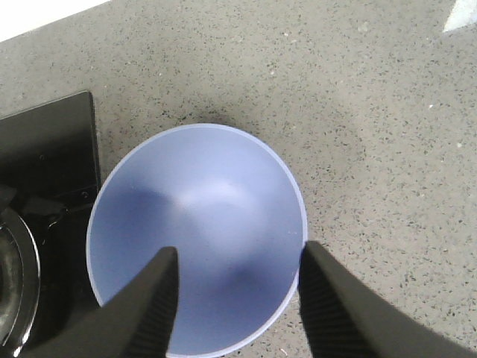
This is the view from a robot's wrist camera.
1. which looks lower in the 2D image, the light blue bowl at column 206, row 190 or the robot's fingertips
the robot's fingertips
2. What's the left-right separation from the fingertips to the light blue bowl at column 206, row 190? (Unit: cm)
left by 2.8
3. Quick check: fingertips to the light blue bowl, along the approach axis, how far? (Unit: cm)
18.8
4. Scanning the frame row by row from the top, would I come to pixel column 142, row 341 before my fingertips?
no
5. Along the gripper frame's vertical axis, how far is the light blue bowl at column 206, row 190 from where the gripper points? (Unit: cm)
down by 5.4
